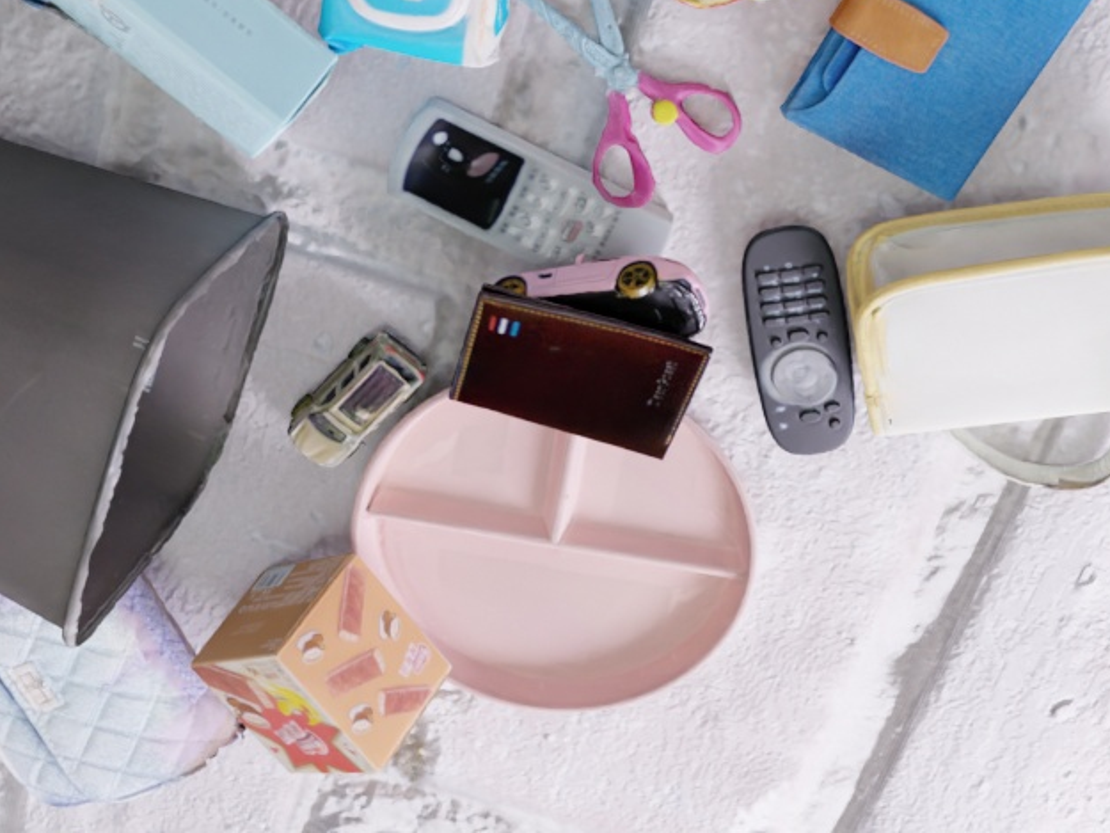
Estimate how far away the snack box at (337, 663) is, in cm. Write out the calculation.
Opposite edges: (243, 594), (406, 736)
Real size ≈ 12.2 cm
Size in pixels = √((406 − 243)² + (736 − 594)²) = 216 px
Focal length ≈ 1630 px
Depth = focal length × real size / size in pixels = 1630 × 12.2 / 216 = 92.1 cm
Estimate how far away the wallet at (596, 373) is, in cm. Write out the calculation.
Opposite edges: (467, 335), (691, 400)
Real size ≈ 12.1 cm
Size in pixels = √((691 − 467)² + (400 − 335)²) = 233 px
Depth = focal length × real size / size in pixels = 1630 × 12.1 / 233 = 84.6 cm
